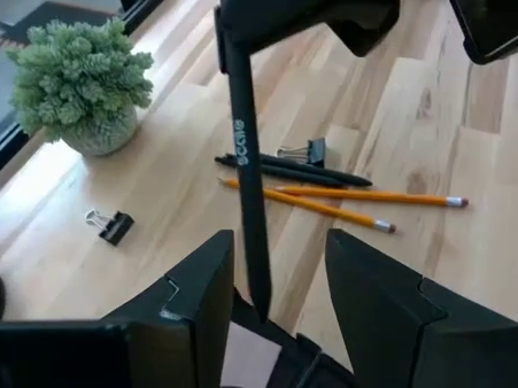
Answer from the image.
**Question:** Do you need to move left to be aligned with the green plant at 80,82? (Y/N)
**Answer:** Y.

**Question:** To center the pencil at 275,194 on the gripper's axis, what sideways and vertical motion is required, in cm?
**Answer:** 1.2 cm to the right and 8.7 cm down.

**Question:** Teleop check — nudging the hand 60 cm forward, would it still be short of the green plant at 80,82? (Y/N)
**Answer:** N.

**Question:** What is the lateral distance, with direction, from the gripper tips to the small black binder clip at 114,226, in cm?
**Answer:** 15.4 cm to the left.

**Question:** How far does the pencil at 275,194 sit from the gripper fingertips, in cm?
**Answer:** 28.0 cm.

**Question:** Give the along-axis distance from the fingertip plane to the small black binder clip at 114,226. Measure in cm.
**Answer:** 25.0 cm.

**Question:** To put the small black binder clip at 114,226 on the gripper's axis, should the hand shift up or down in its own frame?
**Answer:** Down.

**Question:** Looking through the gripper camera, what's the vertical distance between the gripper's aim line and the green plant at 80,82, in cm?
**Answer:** 2.6 cm up.

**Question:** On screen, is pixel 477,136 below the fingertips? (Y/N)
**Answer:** N.

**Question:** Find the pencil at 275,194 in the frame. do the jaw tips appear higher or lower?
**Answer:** Lower.

